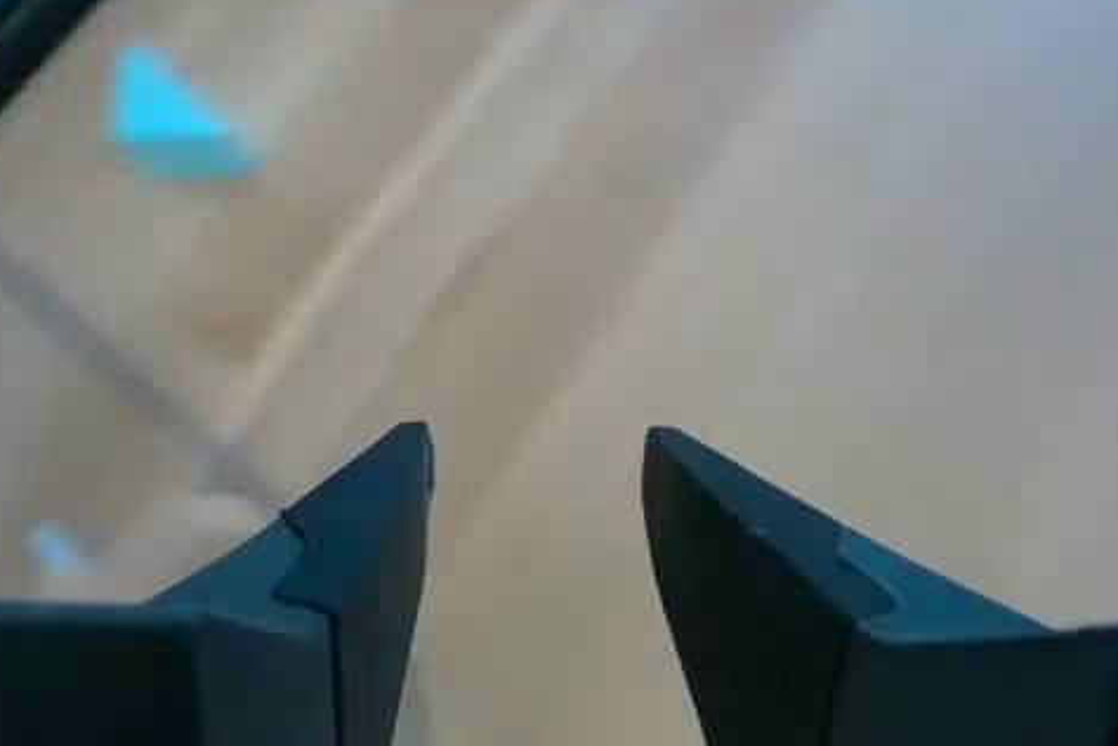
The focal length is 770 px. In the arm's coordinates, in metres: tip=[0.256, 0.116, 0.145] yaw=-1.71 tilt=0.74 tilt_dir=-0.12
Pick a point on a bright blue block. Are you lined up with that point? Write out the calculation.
Bright blue block: pixel (175, 135)
Spot straight below the gripper: (503, 562)
Error right in the image ≈ -0.111 m
Error up in the image ≈ 0.139 m
Image right, in the arm's axes = (cos(yaw), sin(yaw)) = (cos(-1.71), sin(-1.71)) = (-0.139, -0.990)
Image up, in the arm's axes = (-sin(yaw), cos(yaw)) = (0.990, -0.139)
Move = error right × image right + error up × image up = -0.111 × (-0.139, -0.990) + 0.139 × (0.990, -0.139) = (0.153, 0.091) m
Goal = tip + move = (0.256, 0.116) + (0.153, 0.091) = (0.409, 0.207) m
Length of the move = √(0.153² + 0.091²) = 0.178 m
Lined up (within 0.02 m)? 0.178 ≥ 0.02, so no
